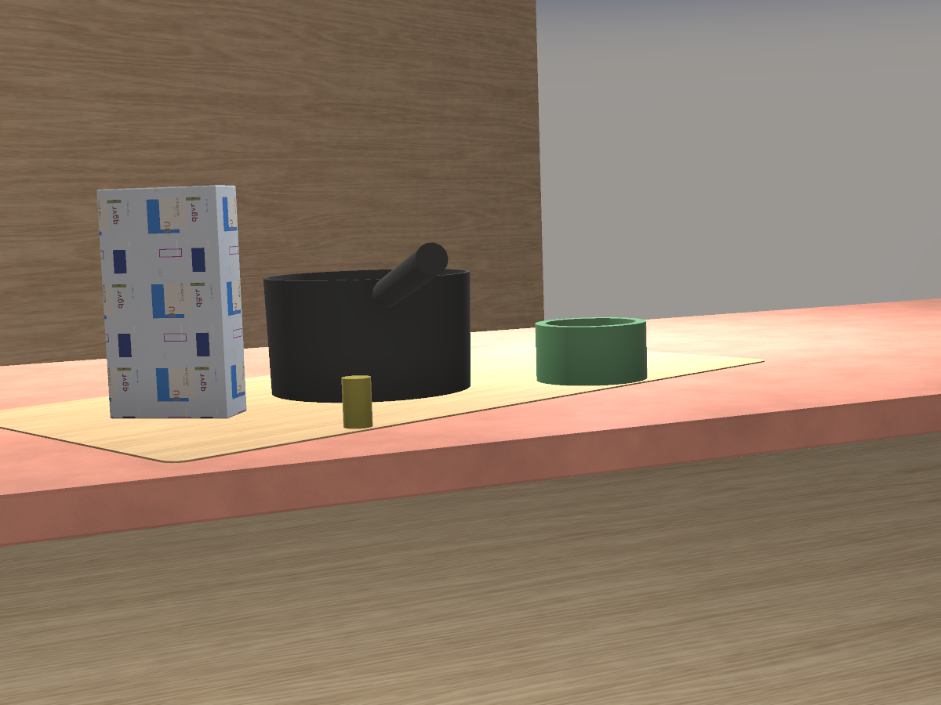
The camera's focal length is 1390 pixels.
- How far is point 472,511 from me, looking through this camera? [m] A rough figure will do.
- 4.1 m
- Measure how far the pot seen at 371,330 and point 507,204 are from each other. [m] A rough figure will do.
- 5.3 m
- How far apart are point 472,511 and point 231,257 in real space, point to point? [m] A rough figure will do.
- 3.1 m
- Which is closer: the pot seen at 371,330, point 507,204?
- The pot seen at 371,330
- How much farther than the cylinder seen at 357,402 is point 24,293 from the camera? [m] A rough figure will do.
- 3.4 m
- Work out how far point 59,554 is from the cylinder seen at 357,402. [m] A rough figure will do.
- 3.0 m
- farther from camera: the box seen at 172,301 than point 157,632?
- No
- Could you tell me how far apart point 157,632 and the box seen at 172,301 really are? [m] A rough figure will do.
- 2.1 m
